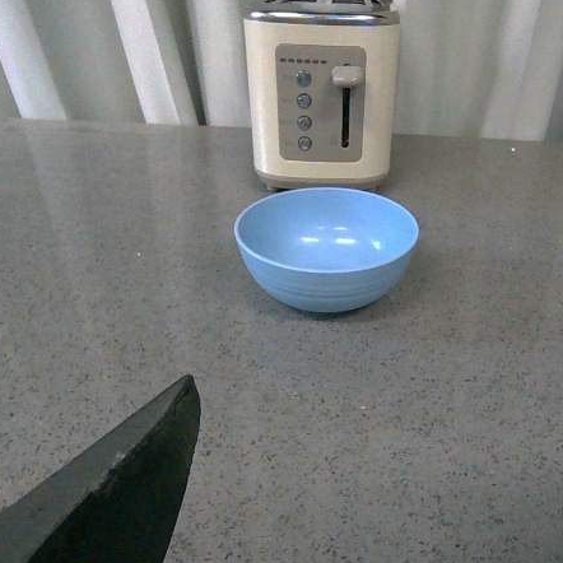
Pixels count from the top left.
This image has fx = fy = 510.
[request] If the goal is to move the gripper toward the blue bowl @ (326,249), is the correct sideways direction left or right?
[reply] left
[request] Say the robot moves its gripper 67 cm forward in the direction it's pointing. Would the fingertips end up short of where they'd be level with the blue bowl @ (326,249)? Return a boolean.
[reply] false
